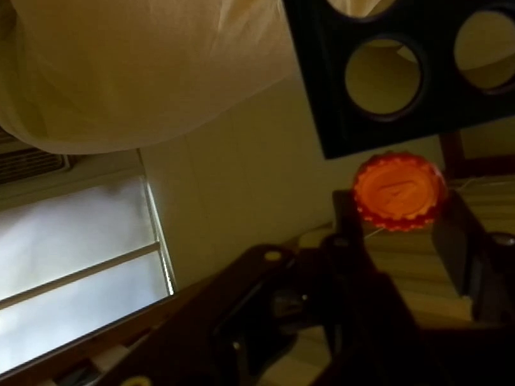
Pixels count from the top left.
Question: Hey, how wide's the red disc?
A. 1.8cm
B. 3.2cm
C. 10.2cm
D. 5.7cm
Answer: B. 3.2cm

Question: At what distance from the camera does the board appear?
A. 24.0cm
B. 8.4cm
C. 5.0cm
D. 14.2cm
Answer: D. 14.2cm

